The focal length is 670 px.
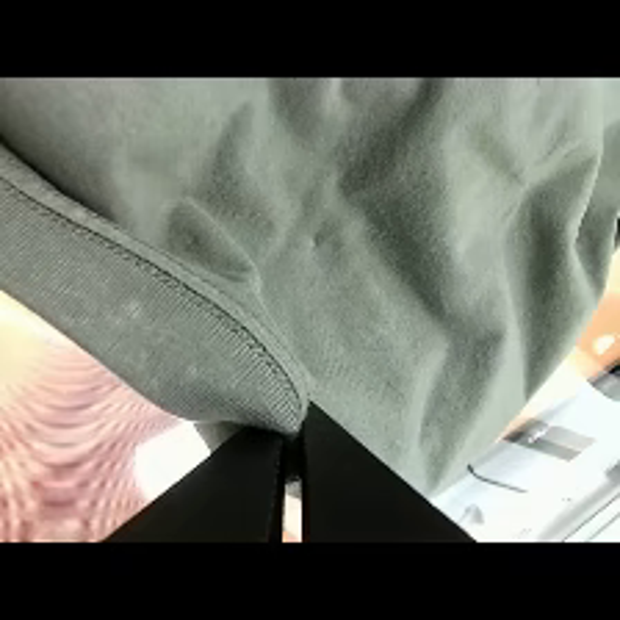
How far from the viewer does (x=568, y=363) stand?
17.58 inches

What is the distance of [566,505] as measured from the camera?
19.90 inches

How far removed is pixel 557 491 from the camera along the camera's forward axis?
48.1 cm

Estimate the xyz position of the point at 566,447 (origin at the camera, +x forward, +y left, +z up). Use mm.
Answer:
(472, -197, -90)

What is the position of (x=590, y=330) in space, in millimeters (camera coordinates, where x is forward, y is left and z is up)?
(444, -202, -7)

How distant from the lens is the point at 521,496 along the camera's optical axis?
0.459m

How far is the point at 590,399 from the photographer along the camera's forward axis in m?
0.486

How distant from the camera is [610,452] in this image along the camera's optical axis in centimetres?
49.7

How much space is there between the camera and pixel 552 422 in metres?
0.467

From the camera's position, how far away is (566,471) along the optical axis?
18.68 inches

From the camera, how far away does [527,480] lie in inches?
18.10

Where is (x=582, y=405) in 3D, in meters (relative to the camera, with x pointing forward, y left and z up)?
(0.482, -0.213, -0.062)
